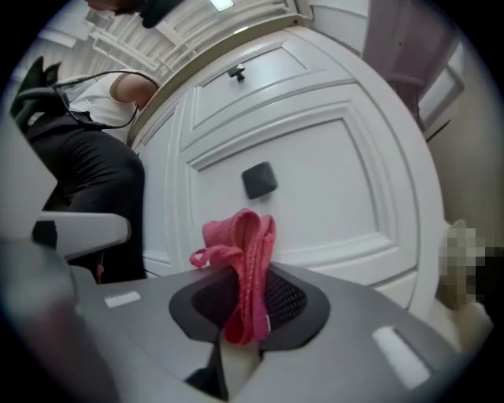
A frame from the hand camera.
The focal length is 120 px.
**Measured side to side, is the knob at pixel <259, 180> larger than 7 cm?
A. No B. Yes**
A

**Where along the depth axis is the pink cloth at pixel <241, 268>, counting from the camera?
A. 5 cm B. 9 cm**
B

